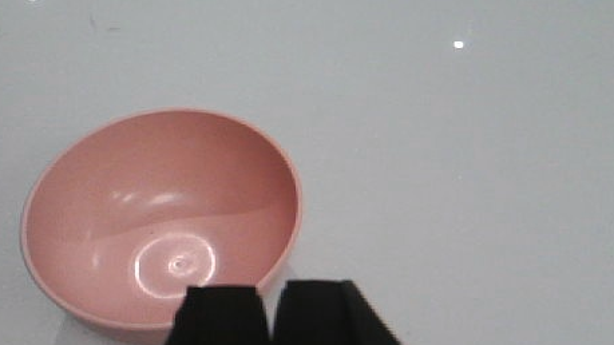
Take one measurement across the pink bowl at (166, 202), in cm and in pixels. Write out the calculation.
True size ≈ 13.0 cm
Edges: (30, 269), (290, 163)
Size in pixels = √((290 - 30)² + (269 - 163)²) = 281 px
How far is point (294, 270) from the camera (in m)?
0.360
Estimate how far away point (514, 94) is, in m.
0.452
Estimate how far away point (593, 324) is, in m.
0.333
